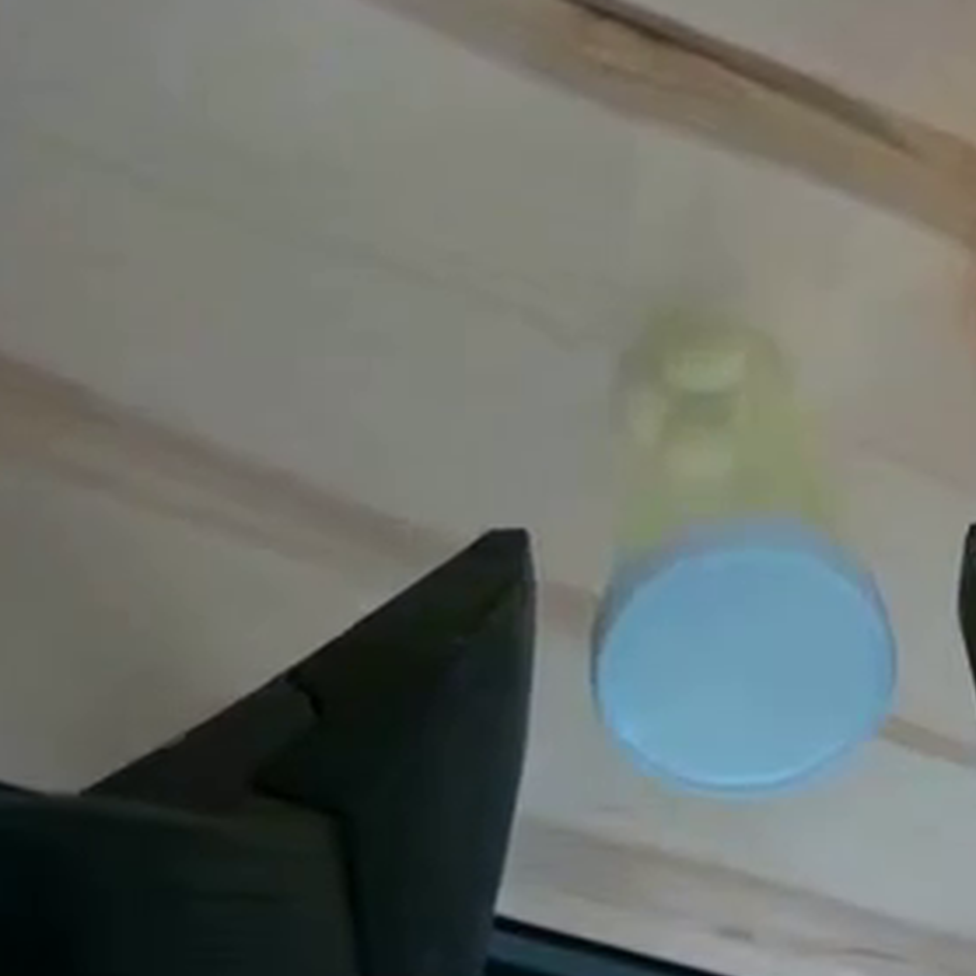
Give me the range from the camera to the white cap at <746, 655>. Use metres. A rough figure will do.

0.09 m

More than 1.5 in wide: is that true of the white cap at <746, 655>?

nope

